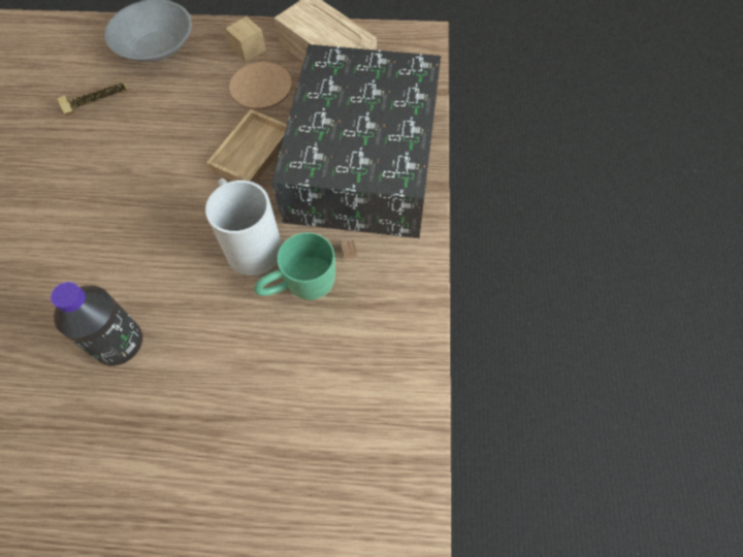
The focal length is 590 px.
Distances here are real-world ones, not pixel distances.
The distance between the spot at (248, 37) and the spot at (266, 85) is 3 inches.
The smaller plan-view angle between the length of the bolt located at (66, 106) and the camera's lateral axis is 26°.
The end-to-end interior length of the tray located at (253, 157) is 4 inches.
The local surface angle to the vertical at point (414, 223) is 0°.
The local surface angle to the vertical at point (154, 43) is 90°.
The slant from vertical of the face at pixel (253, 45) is 0°.
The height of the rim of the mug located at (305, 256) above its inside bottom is 2 inches.
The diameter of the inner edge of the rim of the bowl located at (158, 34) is 5 inches.
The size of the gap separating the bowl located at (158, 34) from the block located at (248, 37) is 2 inches.
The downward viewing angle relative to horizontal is 63°.
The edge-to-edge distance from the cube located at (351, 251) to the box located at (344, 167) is 1 inch.
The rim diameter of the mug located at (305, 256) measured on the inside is 3 inches.
